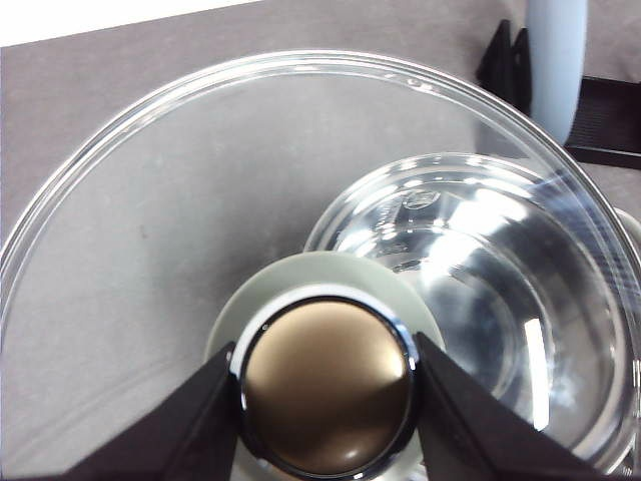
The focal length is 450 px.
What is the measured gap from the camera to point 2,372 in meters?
0.399

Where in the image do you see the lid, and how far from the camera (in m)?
[150, 231], 0.462 m

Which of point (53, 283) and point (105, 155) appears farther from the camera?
point (53, 283)

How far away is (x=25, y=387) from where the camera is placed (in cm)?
39.5

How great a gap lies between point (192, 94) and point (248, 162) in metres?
0.338

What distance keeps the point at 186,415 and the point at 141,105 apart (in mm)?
123

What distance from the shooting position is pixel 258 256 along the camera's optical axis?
464mm

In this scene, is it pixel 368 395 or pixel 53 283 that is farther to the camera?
pixel 53 283

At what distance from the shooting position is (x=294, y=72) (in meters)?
0.179

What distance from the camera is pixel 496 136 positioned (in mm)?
182

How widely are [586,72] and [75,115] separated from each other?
0.619 meters

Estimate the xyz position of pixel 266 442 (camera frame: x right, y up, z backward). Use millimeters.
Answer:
(-15, -44, -100)

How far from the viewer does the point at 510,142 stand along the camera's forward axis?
181 mm

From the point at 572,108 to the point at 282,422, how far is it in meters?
0.387

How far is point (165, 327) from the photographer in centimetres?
42.3

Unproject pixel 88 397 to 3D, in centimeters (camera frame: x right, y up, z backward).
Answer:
(-21.1, -13.6, -39.5)

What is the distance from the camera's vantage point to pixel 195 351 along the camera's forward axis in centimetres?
41.6

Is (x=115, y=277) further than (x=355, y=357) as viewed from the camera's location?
Yes
